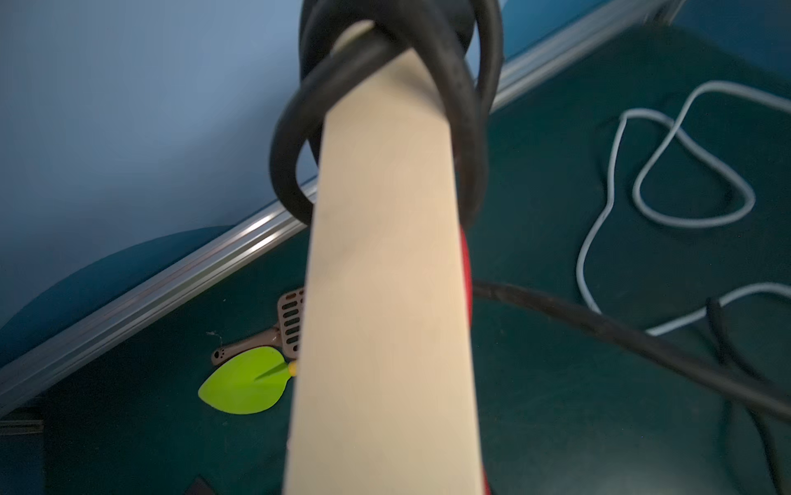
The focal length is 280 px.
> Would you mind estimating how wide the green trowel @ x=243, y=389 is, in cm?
7.8 centimetres
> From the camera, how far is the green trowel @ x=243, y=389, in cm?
31.9 centimetres
